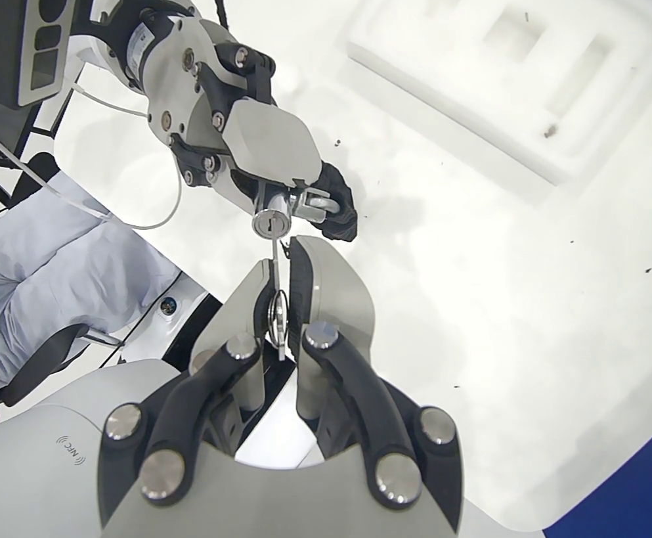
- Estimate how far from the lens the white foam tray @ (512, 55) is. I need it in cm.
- 34 cm.
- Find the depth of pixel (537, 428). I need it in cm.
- 42 cm.
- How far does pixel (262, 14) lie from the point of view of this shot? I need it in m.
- 0.41 m.
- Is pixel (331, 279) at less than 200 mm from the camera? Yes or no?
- Yes.
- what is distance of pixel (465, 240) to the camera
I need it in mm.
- 406 mm.
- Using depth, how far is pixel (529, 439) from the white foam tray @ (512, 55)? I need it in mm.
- 466 mm.
